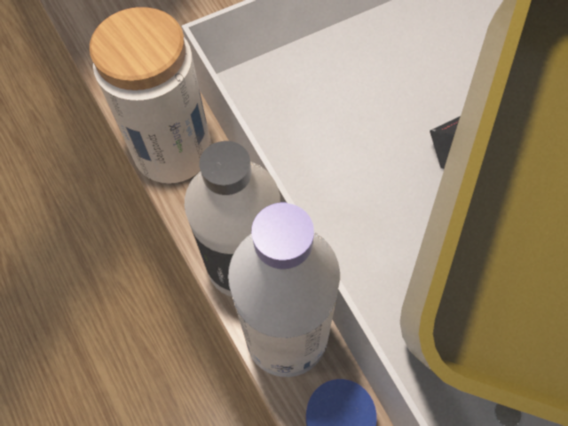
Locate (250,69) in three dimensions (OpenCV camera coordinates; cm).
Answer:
(-3.2, -13.8, 58.0)

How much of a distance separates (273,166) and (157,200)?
0.106m

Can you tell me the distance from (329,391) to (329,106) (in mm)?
262

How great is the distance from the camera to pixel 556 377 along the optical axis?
415mm

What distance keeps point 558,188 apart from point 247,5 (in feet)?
0.969

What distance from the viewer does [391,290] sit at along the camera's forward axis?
0.481 m

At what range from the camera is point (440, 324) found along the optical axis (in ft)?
1.388

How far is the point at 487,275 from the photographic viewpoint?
16.71 inches

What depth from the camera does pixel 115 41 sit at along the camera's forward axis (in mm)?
413

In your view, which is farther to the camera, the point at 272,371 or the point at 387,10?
the point at 387,10

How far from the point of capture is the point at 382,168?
530mm

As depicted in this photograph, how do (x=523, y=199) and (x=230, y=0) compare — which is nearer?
(x=523, y=199)

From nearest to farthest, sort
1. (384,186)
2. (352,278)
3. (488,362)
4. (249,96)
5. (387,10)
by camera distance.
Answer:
1. (488,362)
2. (352,278)
3. (384,186)
4. (249,96)
5. (387,10)

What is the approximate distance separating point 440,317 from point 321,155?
0.185 meters

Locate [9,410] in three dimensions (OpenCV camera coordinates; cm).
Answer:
(-48.6, 34.9, 106.4)

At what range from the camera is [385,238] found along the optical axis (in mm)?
501

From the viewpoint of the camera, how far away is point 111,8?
0.621 metres
